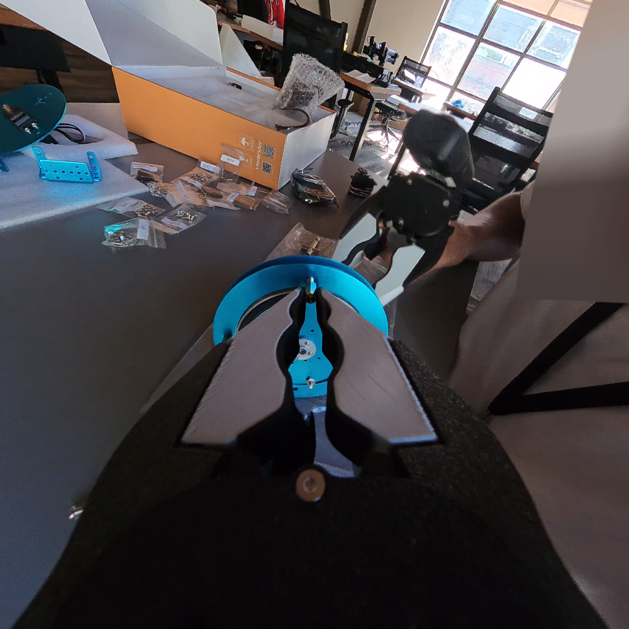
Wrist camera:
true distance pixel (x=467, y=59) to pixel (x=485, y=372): 6254 millimeters
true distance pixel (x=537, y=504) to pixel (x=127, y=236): 467 millimeters
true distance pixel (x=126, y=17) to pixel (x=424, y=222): 788 millimeters
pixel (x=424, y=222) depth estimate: 257 millimeters
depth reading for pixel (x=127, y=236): 288 millimeters
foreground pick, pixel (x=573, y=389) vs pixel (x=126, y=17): pixel (x=573, y=389)
